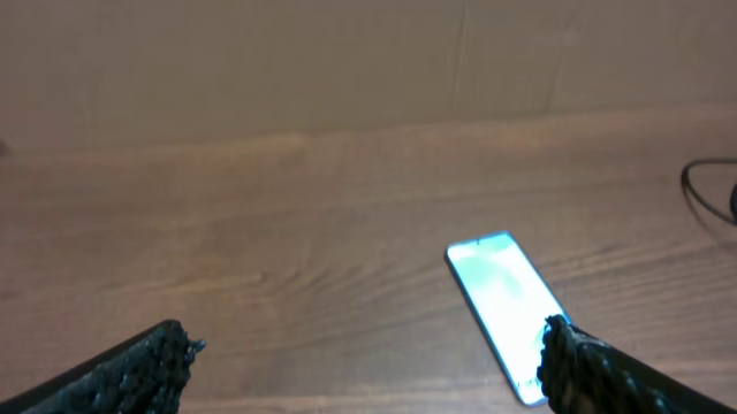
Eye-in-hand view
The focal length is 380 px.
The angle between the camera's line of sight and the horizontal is 46 deg.
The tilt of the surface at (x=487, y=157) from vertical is 90 deg.
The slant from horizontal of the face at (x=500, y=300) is 1 deg.
